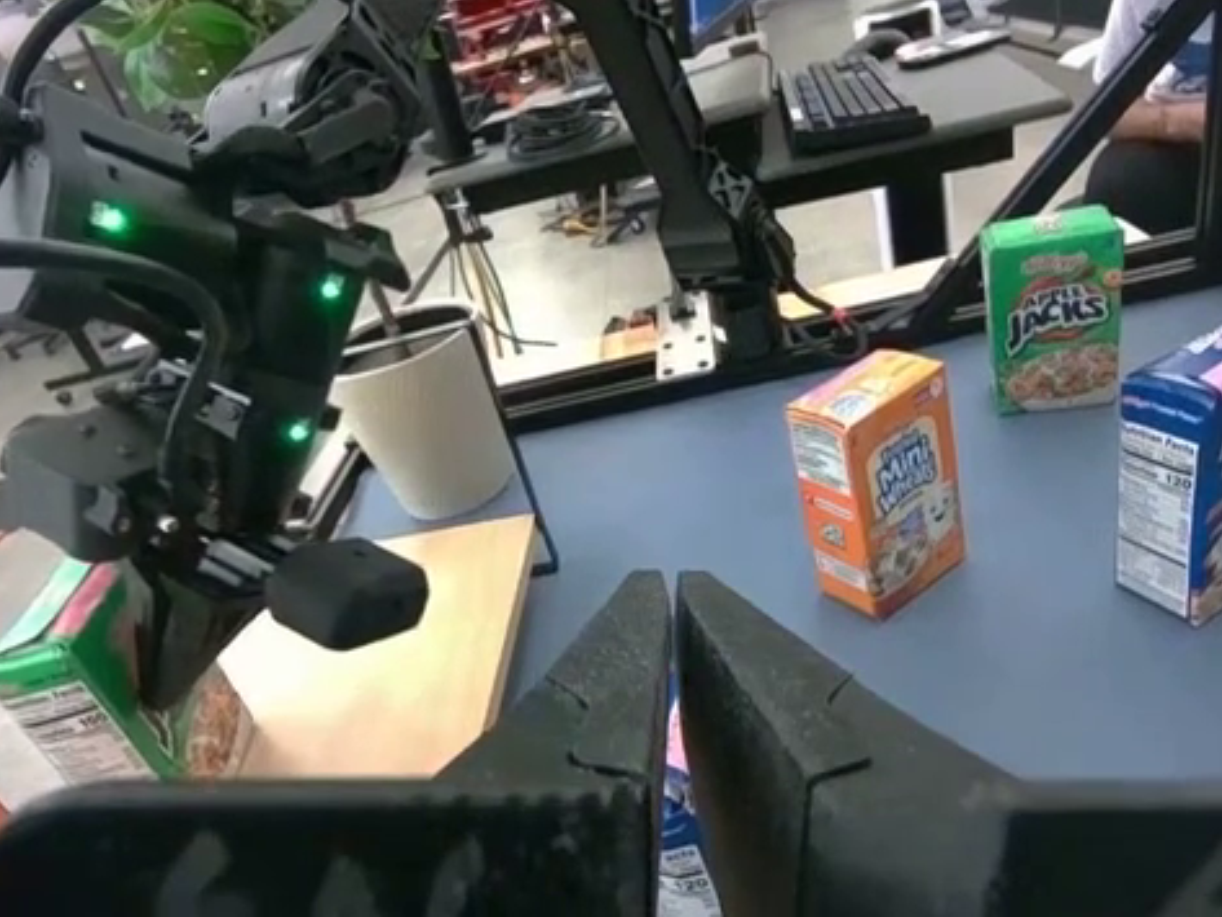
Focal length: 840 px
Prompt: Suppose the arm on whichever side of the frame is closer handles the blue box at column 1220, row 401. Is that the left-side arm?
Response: no

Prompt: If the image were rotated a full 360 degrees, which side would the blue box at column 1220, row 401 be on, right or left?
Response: right

